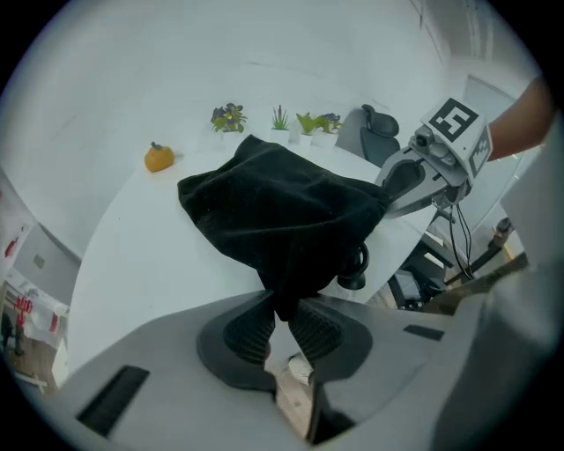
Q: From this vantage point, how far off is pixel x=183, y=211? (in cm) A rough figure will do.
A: Maybe 20 cm.
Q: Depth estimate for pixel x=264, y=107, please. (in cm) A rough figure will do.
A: Maybe 42 cm.
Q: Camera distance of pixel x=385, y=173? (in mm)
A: That's 170 mm.
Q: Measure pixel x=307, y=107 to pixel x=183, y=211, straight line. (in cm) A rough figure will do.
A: I get 64 cm.
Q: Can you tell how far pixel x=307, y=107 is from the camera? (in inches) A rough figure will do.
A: It's 19 in away.
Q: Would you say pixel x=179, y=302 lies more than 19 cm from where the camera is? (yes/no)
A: no
